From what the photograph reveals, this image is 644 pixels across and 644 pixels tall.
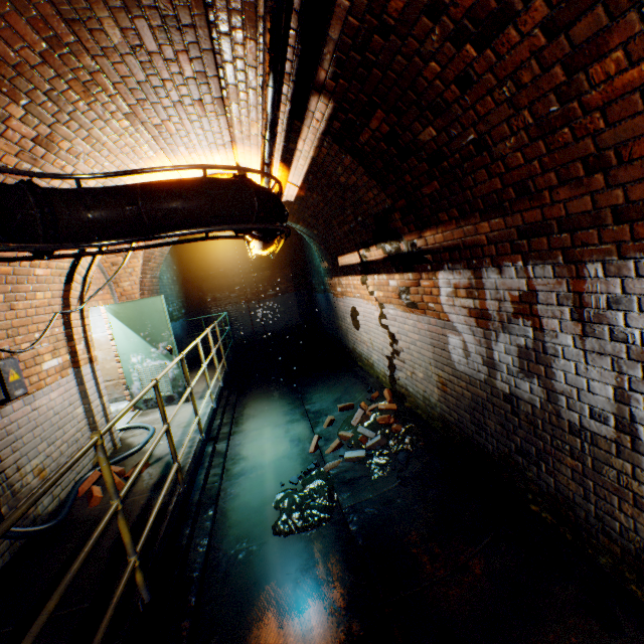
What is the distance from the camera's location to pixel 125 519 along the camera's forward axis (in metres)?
2.29

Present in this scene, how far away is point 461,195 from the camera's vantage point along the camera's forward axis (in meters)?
2.59

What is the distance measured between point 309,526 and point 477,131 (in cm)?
435

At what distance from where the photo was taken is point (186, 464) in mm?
4016

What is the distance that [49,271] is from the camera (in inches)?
153

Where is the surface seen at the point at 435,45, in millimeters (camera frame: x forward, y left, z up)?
(1843, -648, 1581)

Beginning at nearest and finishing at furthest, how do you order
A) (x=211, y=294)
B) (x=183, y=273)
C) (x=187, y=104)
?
1. (x=187, y=104)
2. (x=183, y=273)
3. (x=211, y=294)

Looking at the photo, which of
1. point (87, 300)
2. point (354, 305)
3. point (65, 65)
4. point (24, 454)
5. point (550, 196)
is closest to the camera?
point (550, 196)

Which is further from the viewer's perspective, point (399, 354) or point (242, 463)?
point (242, 463)

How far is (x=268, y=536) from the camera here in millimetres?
3934

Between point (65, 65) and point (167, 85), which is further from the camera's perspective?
point (167, 85)

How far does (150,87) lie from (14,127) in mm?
1075

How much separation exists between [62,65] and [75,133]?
790 mm

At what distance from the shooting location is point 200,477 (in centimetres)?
492

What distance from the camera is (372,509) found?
3.88 metres

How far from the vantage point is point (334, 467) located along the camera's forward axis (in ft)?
15.8

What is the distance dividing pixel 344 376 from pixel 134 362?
454 cm

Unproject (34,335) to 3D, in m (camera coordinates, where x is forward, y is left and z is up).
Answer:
(3.70, 3.30, -0.16)

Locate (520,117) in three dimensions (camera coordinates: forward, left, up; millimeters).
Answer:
(1802, -1112, 1146)

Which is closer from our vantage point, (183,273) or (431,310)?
(431,310)

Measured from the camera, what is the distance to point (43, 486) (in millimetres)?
1644

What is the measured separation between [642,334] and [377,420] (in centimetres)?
410

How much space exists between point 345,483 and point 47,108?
5.02 metres
